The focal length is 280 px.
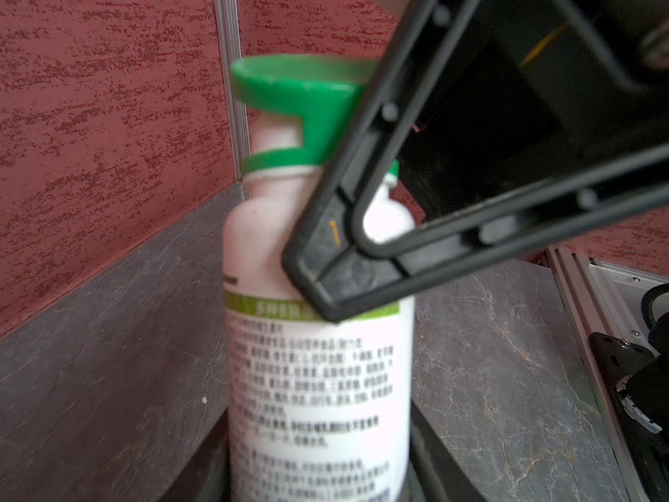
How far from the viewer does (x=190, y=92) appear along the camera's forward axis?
0.546m

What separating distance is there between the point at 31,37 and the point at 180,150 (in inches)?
9.99

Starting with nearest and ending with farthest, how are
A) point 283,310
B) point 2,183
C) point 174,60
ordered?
point 283,310 < point 2,183 < point 174,60

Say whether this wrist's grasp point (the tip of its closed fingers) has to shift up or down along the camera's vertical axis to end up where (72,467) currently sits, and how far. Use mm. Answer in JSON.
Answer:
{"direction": "down", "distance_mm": 141}

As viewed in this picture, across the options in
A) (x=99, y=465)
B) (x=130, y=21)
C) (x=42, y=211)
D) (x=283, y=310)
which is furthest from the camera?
(x=130, y=21)

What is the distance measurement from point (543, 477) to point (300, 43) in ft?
2.344

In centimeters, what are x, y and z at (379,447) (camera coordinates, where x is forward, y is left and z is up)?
(6.0, -0.9, -3.8)

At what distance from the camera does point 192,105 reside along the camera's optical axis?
55.8 cm

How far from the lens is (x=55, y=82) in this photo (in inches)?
13.45

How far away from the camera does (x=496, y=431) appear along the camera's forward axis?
0.323m

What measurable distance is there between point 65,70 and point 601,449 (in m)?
0.765

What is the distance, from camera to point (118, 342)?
1.156 feet

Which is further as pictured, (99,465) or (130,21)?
(130,21)

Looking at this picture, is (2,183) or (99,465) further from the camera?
(2,183)

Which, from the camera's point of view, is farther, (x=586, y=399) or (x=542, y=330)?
(x=542, y=330)

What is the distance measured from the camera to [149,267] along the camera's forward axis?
0.456 meters

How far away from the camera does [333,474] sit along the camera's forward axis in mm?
57

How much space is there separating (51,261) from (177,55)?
387mm

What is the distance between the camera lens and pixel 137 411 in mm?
295

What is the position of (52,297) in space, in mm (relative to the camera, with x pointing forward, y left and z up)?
(397, 421, -65)

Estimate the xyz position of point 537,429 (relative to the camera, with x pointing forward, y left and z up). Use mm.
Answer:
(329, -225, -186)

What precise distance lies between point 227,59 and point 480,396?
73.4 cm

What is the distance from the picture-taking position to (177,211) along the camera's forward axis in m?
0.587

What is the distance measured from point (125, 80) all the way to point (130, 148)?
96mm

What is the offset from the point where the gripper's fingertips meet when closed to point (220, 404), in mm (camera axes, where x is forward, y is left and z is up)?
(217, 122, -110)

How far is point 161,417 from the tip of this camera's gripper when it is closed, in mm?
294

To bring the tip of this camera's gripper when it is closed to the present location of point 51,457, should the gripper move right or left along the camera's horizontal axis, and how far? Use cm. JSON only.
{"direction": "left", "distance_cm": 26.7}
